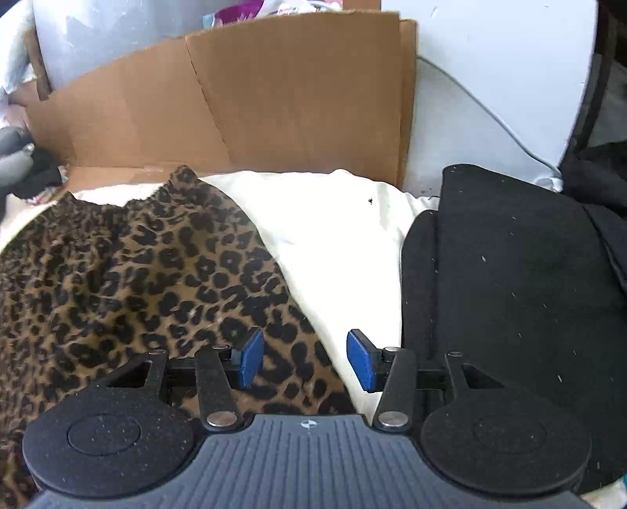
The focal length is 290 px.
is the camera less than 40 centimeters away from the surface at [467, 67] Yes.
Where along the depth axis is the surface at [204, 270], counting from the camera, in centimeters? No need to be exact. 26
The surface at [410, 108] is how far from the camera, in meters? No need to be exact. 0.23
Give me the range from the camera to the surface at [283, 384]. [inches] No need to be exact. 7
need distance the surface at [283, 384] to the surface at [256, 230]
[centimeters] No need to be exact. 16
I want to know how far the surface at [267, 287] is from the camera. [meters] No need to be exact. 0.24
